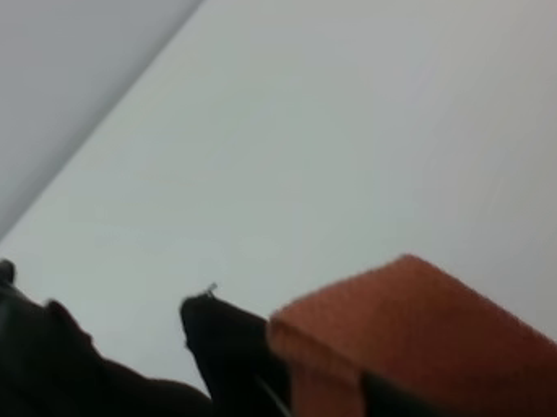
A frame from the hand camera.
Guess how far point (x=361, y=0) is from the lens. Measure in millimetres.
647mm.
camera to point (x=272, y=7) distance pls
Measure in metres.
0.700m.
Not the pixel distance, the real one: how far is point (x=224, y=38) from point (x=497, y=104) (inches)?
9.9in.
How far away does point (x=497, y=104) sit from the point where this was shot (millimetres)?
522mm.
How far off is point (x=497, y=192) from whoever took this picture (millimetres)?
486mm.
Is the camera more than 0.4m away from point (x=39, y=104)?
Yes.
